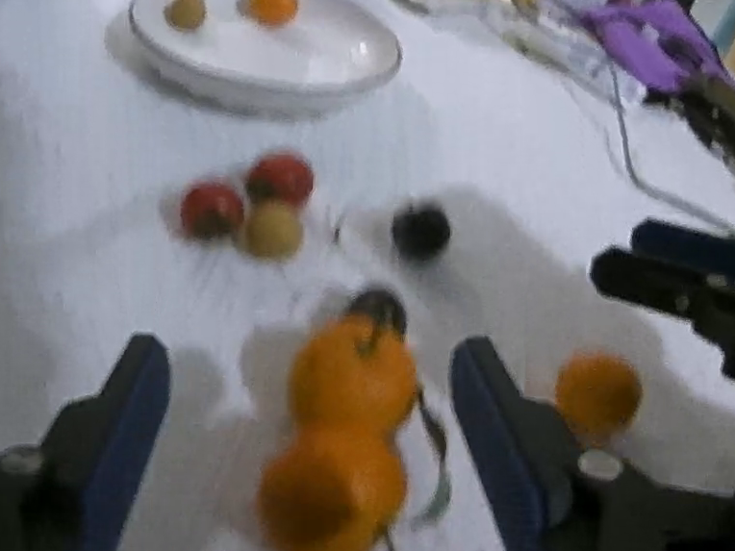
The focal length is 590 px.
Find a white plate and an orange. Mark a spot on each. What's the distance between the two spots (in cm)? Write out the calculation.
White plate: pixel (333, 56), depth ≈ 40.3 cm
Orange: pixel (354, 372), depth ≈ 17.2 cm
Gap across the image ≈ 15.3 cm
Depth gap = 40.3 - 17.2 = 23.1 cm
Straight-line distance = √(gap across the image² + depth gap²) = √(15.3² + 23.1²) = 27.7 cm
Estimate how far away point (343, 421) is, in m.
0.165
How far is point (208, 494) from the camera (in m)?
0.165
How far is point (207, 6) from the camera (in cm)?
40.8
